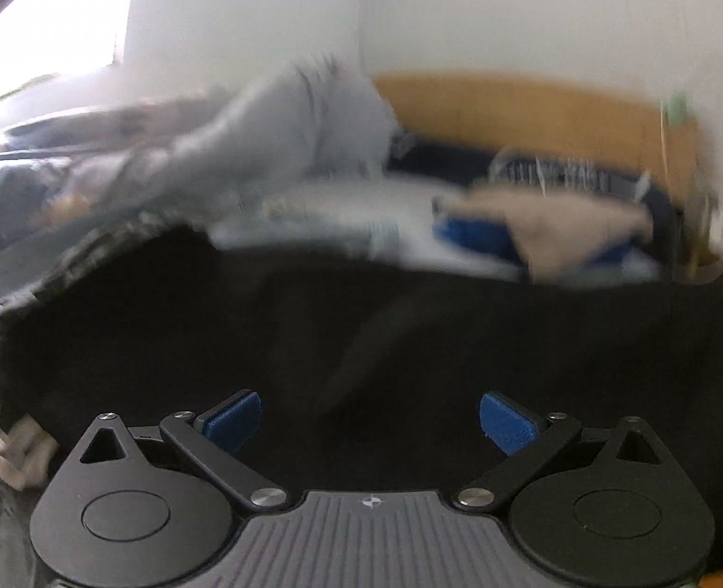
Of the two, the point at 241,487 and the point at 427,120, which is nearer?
the point at 241,487

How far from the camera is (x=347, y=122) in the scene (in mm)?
1001

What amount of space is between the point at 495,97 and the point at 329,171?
26.79 inches

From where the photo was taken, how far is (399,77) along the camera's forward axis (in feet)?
4.376

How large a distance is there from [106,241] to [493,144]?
1.237 metres

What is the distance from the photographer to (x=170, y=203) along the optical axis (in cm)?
58.0

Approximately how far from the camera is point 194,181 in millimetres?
620

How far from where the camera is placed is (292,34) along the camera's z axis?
1223mm

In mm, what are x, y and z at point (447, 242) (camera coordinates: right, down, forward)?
(132, -80, 525)

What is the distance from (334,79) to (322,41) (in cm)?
65.2

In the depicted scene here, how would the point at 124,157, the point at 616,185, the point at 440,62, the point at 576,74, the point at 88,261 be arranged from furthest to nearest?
the point at 440,62, the point at 576,74, the point at 616,185, the point at 124,157, the point at 88,261

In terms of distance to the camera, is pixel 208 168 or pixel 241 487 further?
pixel 208 168

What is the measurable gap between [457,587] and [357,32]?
77.59 inches

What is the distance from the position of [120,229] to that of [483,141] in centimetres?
121.4

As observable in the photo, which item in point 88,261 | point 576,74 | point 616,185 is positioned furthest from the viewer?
point 576,74

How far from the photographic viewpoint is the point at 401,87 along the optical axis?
135.0 centimetres

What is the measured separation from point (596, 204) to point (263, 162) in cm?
71.8

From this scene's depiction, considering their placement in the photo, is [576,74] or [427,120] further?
[427,120]

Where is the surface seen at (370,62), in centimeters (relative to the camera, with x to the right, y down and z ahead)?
(3.4, -115.1, 146.1)

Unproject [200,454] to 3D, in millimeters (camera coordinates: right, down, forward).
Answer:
(-40, 38, 72)

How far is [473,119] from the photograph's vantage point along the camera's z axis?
117.7 centimetres

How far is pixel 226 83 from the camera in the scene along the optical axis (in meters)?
1.136

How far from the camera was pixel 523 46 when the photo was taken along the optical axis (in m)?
0.954
